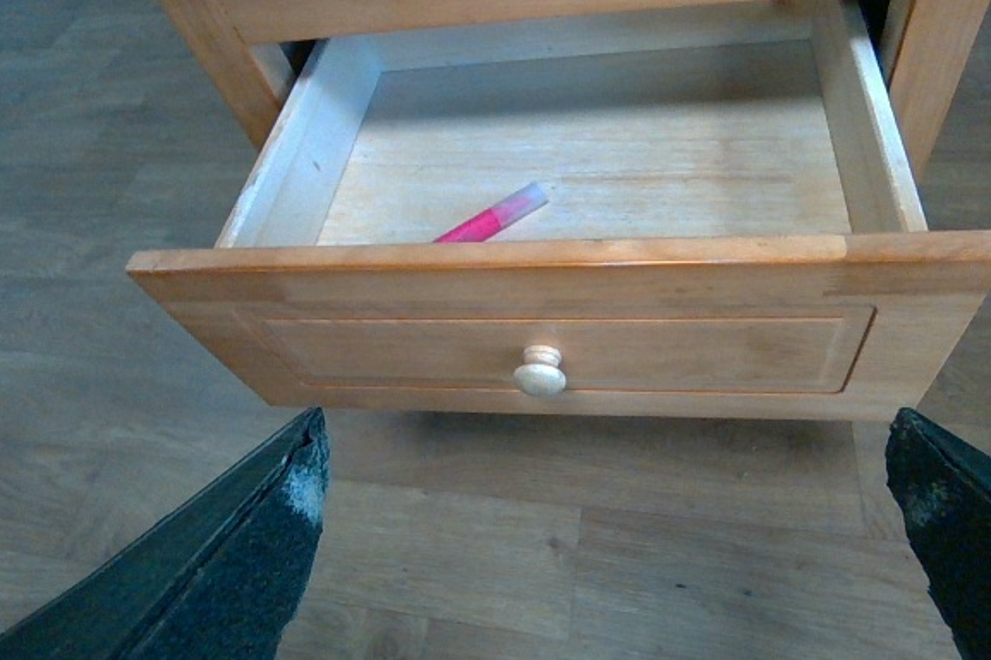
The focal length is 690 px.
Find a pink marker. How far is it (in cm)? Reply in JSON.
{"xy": [481, 227], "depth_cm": 42.1}
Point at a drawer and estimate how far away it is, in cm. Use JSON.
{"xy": [730, 255], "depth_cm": 26.0}
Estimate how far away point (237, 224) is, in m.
0.37
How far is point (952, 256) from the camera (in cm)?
24.6
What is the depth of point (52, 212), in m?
1.00
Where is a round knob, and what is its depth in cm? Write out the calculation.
Location: (540, 378)
Edge pixels: (540, 346), (540, 396)
Size in the image = 396 - 346 = 50 px
Real size ≈ 2.3 cm
Distance from the camera = focal length · real size / size in the image = 690 · 2.3 / 50 = 31.7 cm
